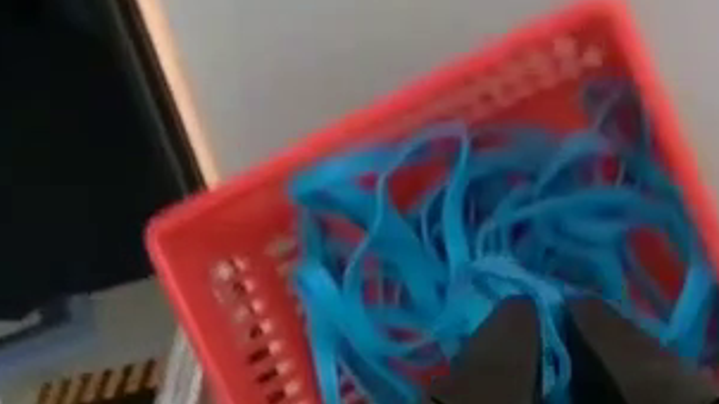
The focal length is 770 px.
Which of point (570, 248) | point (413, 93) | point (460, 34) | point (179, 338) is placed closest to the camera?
point (413, 93)

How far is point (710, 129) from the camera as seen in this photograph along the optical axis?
0.659ft

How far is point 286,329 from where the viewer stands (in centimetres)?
26.0

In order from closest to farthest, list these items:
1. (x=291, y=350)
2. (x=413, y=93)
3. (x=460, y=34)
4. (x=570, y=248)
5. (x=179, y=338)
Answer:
(x=413, y=93)
(x=570, y=248)
(x=460, y=34)
(x=291, y=350)
(x=179, y=338)

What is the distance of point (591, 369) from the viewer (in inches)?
3.22

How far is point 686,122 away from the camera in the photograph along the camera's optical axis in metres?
0.204

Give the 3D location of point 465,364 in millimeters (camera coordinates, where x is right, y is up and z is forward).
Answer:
(11, -17, 81)

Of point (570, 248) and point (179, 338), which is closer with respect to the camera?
point (570, 248)

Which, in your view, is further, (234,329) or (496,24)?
(234,329)

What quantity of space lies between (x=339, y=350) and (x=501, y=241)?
2.57 inches

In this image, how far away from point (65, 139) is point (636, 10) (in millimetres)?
451

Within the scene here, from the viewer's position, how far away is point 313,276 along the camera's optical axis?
0.794ft

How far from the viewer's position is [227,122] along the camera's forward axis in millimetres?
288

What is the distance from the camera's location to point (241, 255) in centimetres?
25.6

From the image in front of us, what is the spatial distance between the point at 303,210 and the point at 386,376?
57mm

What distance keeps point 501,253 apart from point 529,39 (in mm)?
71

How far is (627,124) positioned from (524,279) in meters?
0.051

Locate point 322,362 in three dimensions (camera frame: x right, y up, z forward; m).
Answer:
(-0.011, -0.051, 0.249)

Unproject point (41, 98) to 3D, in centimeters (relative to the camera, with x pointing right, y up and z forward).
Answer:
(-20.4, 6.8, 54.5)

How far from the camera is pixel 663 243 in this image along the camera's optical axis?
8.17 inches

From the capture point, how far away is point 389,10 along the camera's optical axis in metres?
0.245

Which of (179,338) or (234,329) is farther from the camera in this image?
(179,338)

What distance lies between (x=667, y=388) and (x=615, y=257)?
138 mm
